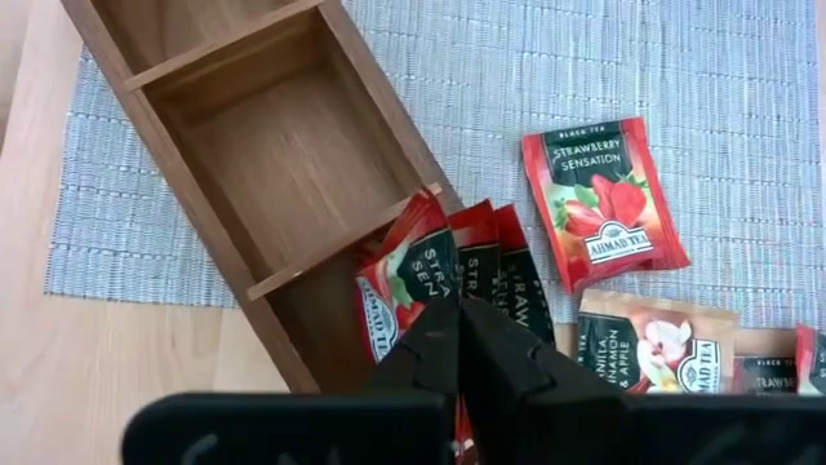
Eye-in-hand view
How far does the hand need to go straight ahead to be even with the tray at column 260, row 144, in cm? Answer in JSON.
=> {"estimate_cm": 8.6}
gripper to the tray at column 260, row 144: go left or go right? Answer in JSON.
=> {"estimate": "left"}
